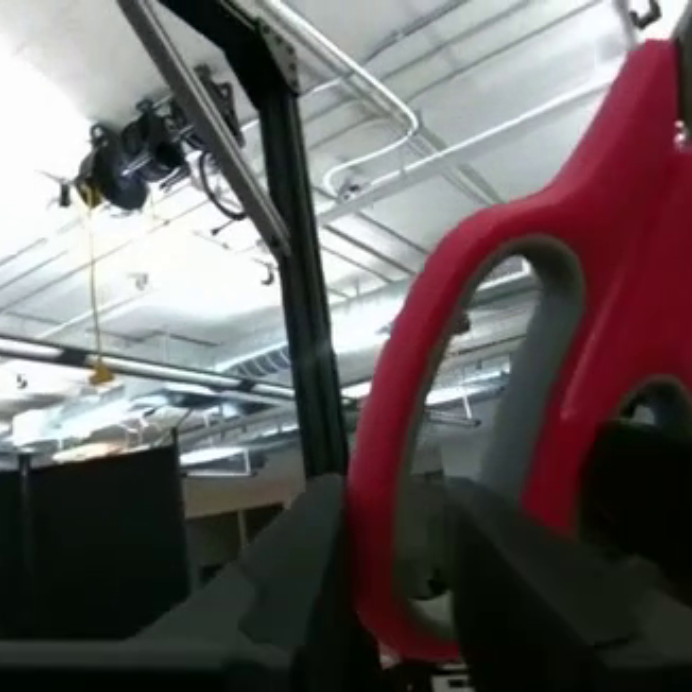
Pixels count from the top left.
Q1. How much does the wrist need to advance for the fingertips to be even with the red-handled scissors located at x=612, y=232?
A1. 1.6 centimetres.

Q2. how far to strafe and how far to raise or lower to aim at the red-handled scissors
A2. Right: 3.6 centimetres, then up: 4.0 centimetres.

